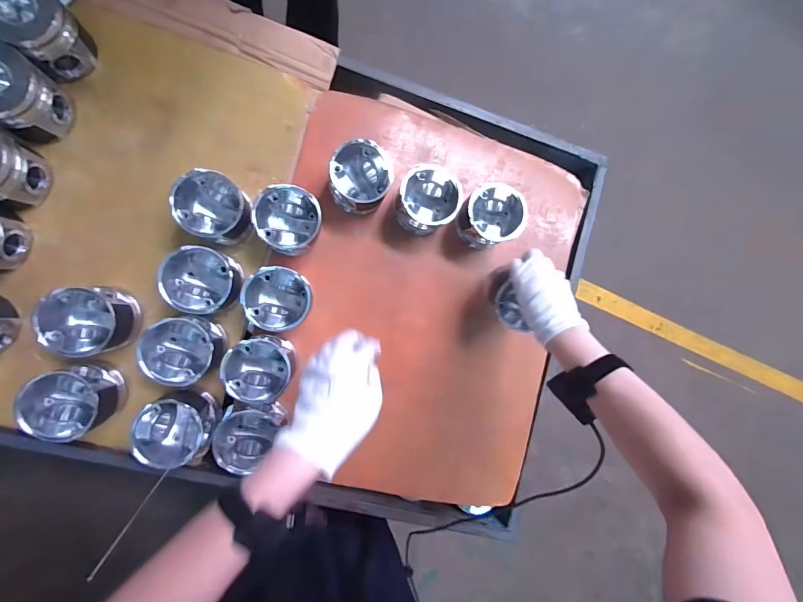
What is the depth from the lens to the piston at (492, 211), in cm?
64.4
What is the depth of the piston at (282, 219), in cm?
58.6
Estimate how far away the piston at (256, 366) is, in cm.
58.0
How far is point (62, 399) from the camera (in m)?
0.491
